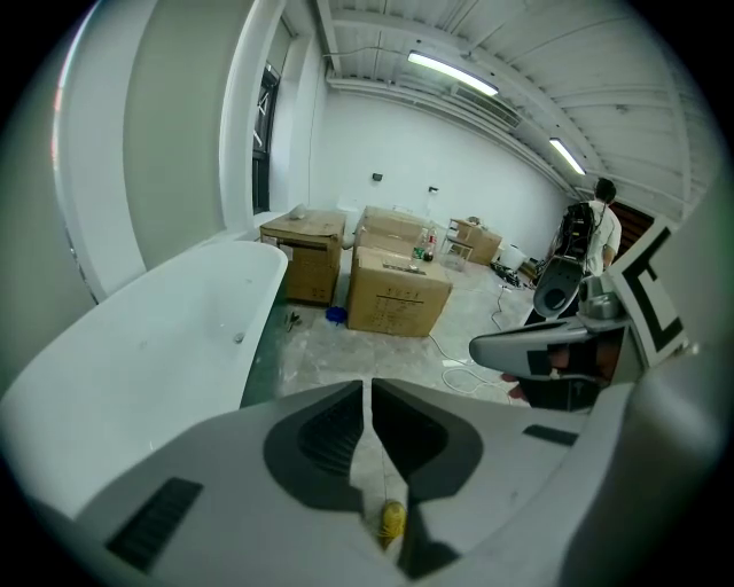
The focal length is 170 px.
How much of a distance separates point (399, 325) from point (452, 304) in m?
0.843

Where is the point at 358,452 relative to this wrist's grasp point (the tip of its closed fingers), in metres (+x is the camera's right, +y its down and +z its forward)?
(-0.043, 0.590, 0.452)

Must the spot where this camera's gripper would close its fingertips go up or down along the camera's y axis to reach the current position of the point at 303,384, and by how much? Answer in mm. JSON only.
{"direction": "down", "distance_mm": 381}

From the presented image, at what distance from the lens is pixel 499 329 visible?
4.660ft

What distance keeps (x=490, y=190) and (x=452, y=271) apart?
239.1 centimetres

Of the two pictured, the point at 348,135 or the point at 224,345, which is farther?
the point at 348,135

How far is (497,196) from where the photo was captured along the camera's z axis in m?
2.963

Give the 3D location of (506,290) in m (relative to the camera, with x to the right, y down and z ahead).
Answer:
(2.195, -0.071, 2.299)

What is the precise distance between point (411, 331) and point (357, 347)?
1.247 ft

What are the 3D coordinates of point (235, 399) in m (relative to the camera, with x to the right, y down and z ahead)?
(-0.181, 0.145, 0.183)

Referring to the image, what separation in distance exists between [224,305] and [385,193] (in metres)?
3.212

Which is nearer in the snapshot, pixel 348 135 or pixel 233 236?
pixel 233 236

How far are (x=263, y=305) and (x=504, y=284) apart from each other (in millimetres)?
3320

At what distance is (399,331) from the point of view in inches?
44.38

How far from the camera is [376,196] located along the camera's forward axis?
3043mm

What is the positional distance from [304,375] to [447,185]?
3.846 m

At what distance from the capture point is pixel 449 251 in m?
2.874

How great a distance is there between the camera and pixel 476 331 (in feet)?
4.373

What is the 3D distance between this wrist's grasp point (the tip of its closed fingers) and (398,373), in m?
0.909

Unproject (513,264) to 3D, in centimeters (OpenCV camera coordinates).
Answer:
(352.3, -74.6, 341.6)

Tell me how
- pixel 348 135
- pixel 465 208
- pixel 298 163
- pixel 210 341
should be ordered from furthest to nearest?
pixel 465 208 → pixel 348 135 → pixel 298 163 → pixel 210 341

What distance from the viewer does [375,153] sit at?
2575mm

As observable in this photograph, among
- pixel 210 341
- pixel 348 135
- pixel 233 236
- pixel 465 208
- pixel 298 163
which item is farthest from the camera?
pixel 465 208

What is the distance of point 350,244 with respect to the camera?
1.226 m

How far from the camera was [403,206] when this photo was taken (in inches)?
125.03

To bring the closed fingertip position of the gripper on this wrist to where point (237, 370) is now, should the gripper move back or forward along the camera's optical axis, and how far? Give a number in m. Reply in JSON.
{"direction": "forward", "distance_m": 0.112}
